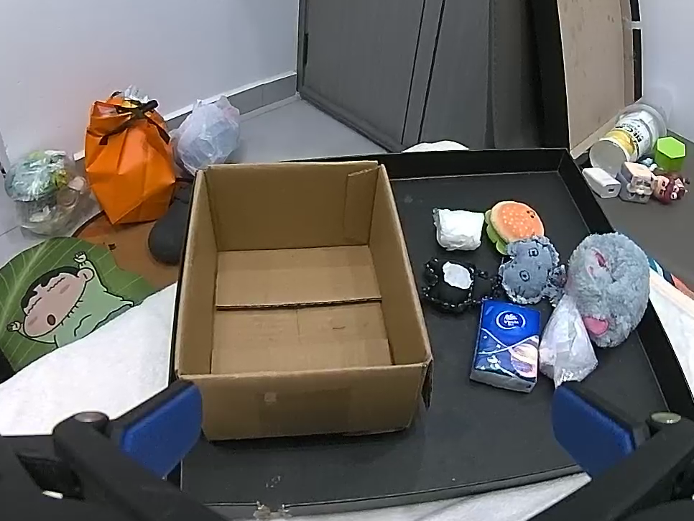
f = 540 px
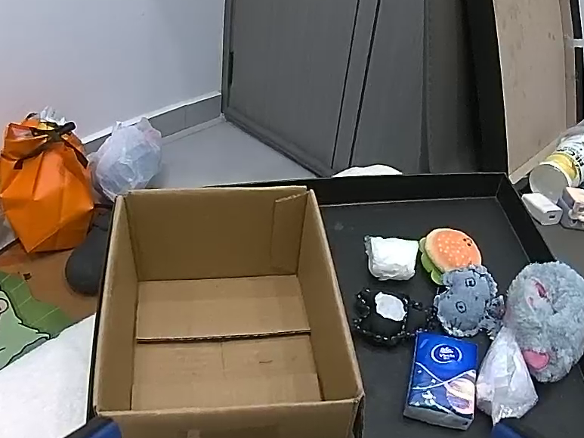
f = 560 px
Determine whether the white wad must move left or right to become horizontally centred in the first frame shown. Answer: Left
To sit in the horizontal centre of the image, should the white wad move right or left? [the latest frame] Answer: Left
